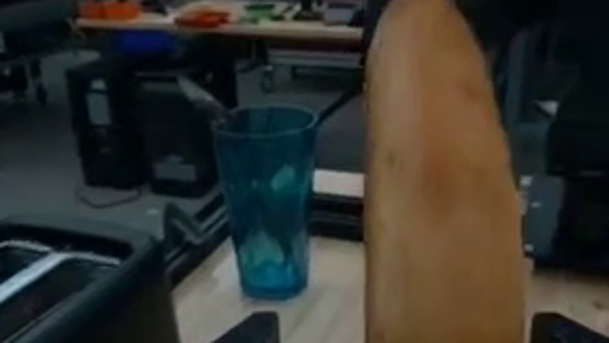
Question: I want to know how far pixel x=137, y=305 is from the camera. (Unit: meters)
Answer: 0.349

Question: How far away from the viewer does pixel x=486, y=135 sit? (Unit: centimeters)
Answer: 10.5

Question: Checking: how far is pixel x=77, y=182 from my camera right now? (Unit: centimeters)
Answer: 325.1

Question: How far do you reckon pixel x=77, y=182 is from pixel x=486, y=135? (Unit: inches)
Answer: 130.7

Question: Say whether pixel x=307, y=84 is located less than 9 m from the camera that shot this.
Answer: yes

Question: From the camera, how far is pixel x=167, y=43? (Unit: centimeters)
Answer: 316.2

